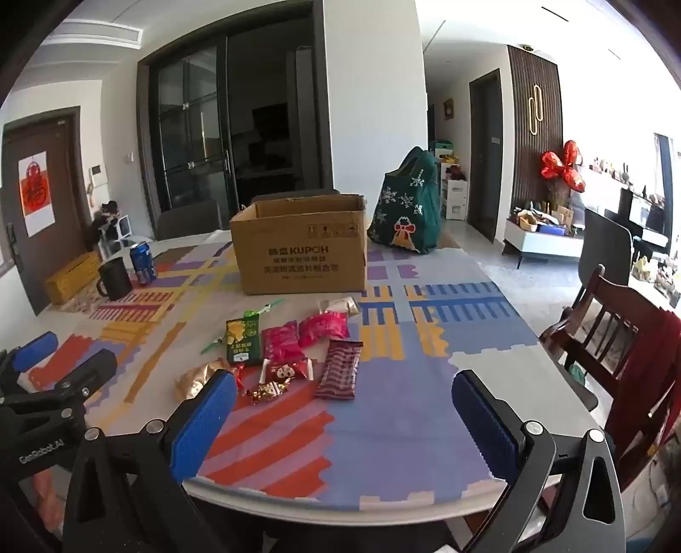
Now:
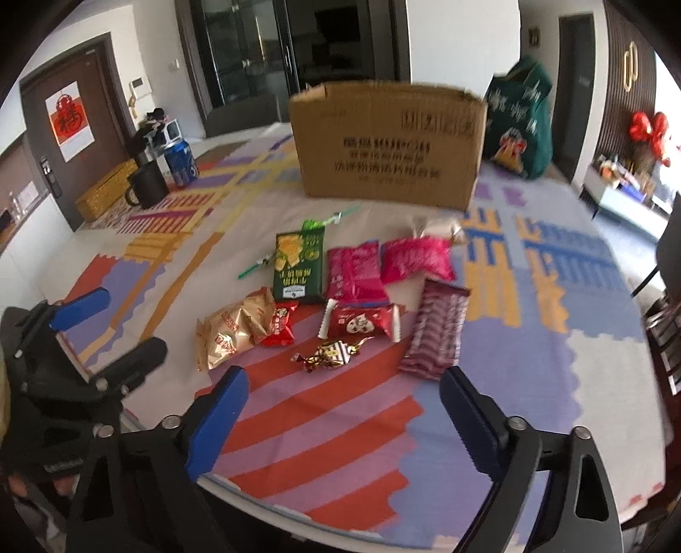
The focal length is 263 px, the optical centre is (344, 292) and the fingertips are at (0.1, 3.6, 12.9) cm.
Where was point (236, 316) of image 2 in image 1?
[204, 369]
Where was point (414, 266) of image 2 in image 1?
[318, 333]
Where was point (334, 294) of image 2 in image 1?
[268, 356]
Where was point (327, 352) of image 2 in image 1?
[265, 388]
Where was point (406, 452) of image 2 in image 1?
[327, 444]
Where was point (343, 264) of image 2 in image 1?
[273, 337]
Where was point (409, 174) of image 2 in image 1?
[316, 270]
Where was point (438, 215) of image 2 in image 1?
[340, 296]
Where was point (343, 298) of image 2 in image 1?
[274, 358]
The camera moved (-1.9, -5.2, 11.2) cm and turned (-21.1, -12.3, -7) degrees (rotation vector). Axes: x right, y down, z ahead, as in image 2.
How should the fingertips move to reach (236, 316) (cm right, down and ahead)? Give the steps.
Same point in image 1: (204, 369)
Lens distortion: too large to triangulate
Depth ≈ 19.0 cm
Right of the camera ≈ -8.3 cm
Down from the camera ≈ 1.8 cm
From the fingertips = (right, down, depth) - fingertips = (-8.3, 1.8, 19.0) - (0.1, 3.6, 12.9) = (-8.4, -1.8, 6.1) cm
Would the fingertips close on that exact spot? no
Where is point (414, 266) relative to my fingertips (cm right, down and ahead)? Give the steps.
Same point in image 1: (318, 333)
Lens distortion: small
Without the rotation = (318, 333) rotated by (21.1, 12.3, 7) degrees = (376, 235)
Shift in x = 376 - 414 = -38 px
Pixels from centre = 376 - 344 = 32 px
Depth = (focal length × move right - pixels from centre × move ahead) / shift = (263 × (-1.9) - 32 × 11.2) / (-38) = (-499.7 - 358.4) / (-38) = -858.1 / (-38) = 22.6 cm
Right of the camera ≈ 6.2 cm
Down from the camera ≈ -2.3 cm
From the fingertips = (right, down, depth) - fingertips = (6.2, -2.3, 22.6) - (0.1, 3.6, 12.9) = (6.1, -5.9, 9.7) cm
Would the fingertips close on that exact spot? no
